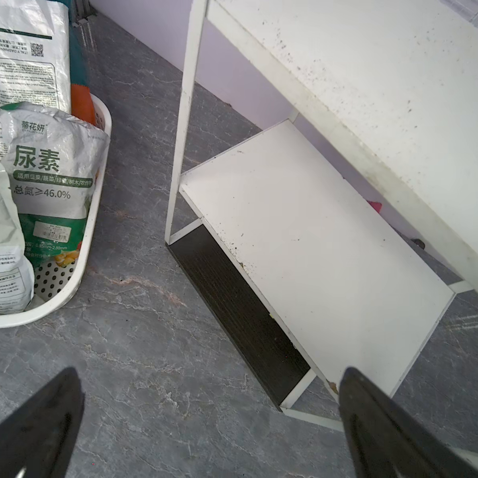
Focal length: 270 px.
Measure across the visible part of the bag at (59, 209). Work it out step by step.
Real size ≈ 20.2 cm
Opposite edges: (52, 108), (63, 266)
Size in the image = sqrt((63 - 52)^2 + (266 - 108)^2) = 158 px
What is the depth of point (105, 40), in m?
0.640
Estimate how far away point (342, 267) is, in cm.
29.8
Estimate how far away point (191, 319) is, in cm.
41.4
